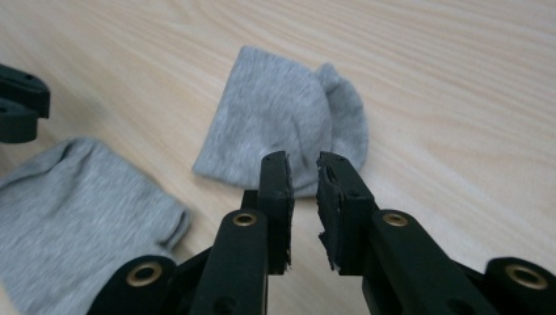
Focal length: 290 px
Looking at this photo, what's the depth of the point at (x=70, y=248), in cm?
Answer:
~14 centimetres
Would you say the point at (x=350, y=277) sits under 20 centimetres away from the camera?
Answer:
yes
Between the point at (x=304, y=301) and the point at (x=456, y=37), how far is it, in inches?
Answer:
~8 inches
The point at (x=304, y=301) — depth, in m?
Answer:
~0.12 metres
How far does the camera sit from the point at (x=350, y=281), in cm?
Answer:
~13 centimetres
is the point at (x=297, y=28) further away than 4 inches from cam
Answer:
yes
